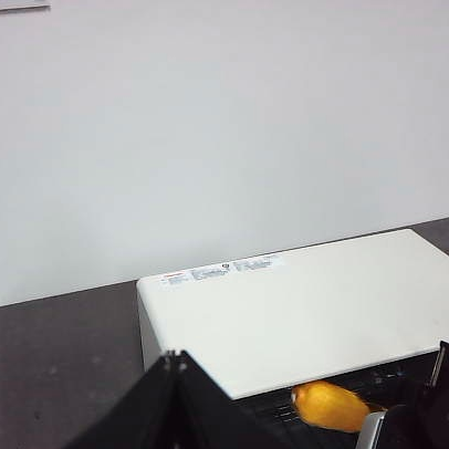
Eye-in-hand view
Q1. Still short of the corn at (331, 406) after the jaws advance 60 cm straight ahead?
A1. no

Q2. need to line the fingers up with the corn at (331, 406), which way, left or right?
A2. right

